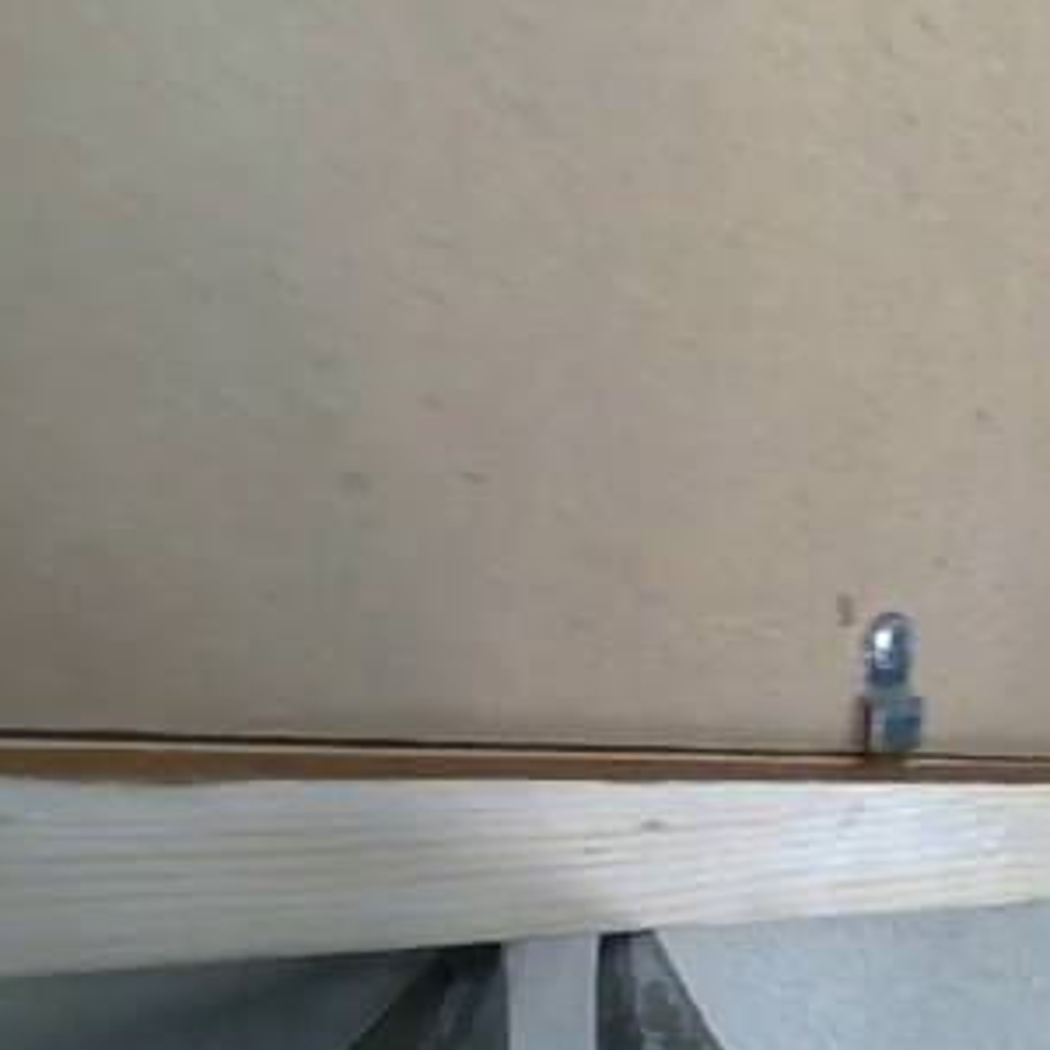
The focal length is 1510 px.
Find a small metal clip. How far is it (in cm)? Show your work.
Position in the image: (887, 645)
Endpoints: (892, 614), (892, 750)
Apparent size = 750 - 614 = 136 px
Real size: about 1.7 cm
Distance from the camera = focal length * real size / apparent size = 1510 * 1.7 / 136 = 18.9 cm
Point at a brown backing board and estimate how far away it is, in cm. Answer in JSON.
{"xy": [701, 162], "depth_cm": 14.1}
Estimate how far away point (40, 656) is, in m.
0.116
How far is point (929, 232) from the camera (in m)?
0.162
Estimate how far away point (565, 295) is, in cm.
13.7
